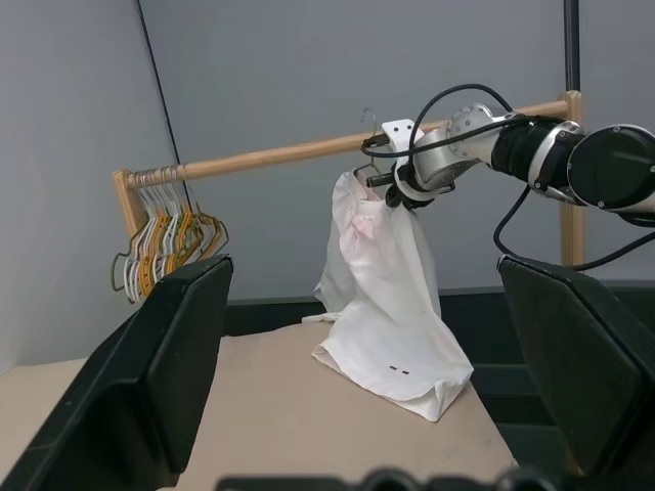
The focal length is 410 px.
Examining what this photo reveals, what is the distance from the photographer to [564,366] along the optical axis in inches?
3.05

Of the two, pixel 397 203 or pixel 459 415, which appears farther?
pixel 397 203

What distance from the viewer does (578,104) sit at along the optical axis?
583mm

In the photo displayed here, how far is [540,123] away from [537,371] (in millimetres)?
348

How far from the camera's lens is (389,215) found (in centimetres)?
58.2

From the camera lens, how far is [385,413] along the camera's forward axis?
0.464 meters

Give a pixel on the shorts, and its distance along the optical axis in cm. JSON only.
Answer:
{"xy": [384, 306], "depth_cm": 61.3}

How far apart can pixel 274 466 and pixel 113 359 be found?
16.01 inches

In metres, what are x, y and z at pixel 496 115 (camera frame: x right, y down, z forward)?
(0.182, -0.143, 0.431)

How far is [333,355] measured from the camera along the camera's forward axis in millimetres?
582

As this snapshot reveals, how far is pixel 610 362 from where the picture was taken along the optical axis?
0.212 feet

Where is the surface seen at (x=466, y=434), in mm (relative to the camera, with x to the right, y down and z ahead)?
(143, 194, 412)

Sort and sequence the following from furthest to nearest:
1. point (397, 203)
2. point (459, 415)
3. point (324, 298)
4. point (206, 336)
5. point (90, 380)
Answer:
point (324, 298) > point (397, 203) > point (459, 415) > point (206, 336) > point (90, 380)

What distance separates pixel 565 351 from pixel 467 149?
0.385 metres

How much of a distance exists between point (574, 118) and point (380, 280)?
14.75 inches

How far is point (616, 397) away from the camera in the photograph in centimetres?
6.4

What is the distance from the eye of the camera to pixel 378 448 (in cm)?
41.4

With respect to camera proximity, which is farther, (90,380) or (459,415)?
(459,415)
